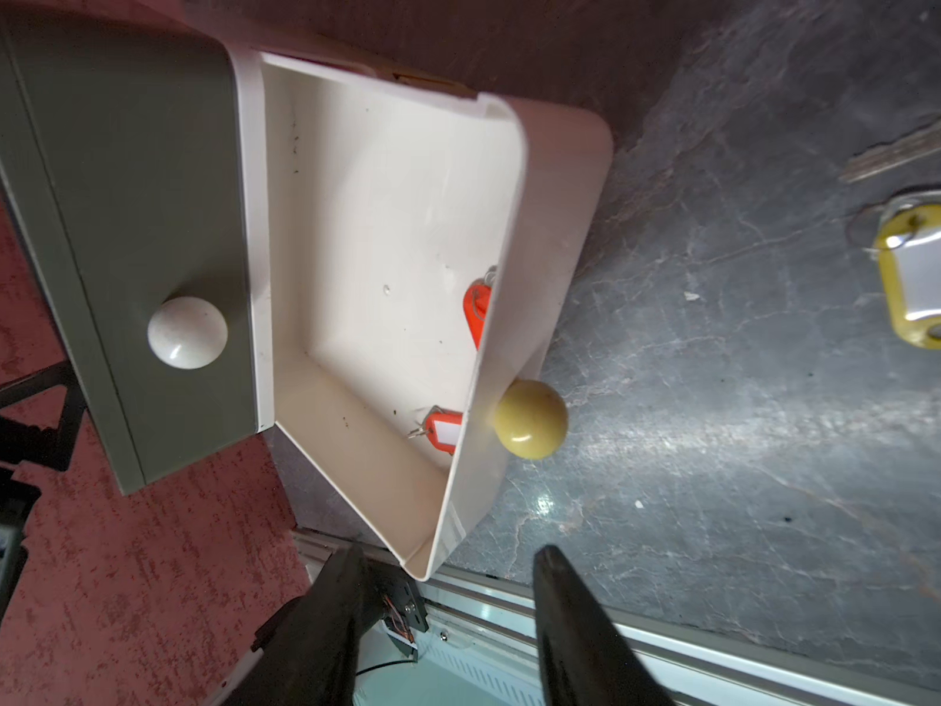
<question>Viewing this photo on a small screen that starts at the top and scrolls down, which of the yellow-tagged key located at (908,273) or the yellow knob located at (532,420) comes into view last?</question>
<answer>The yellow knob.</answer>
<question>A sideways reach starts at the yellow-tagged key located at (908,273) and ends at the yellow knob located at (532,420). Which image direction is that, left or right?</question>
<answer>Left.</answer>
<question>If this image had been mistakenly mirrored left-to-right, on which side of the yellow-tagged key located at (908,273) would the yellow knob located at (532,420) appear, right or left?</question>
<answer>Right.</answer>
